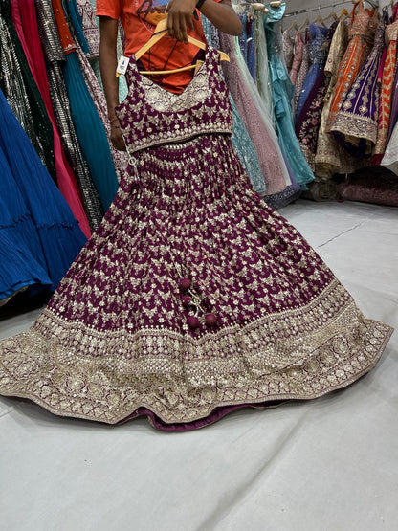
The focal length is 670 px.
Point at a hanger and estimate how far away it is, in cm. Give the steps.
Position in the image: (159, 35)
Edge pixels: (140, 48), (229, 57)
Apparent span = sqrt((229 - 140)**2 + (57 - 48)**2) = 89 px
Actual span ~ 37.0 cm
Distance = focal length * actual span / apparent span = 670 * 37.0 / 89 = 278.5 cm
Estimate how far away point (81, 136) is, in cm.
408.6
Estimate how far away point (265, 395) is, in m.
2.50
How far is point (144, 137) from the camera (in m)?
2.88
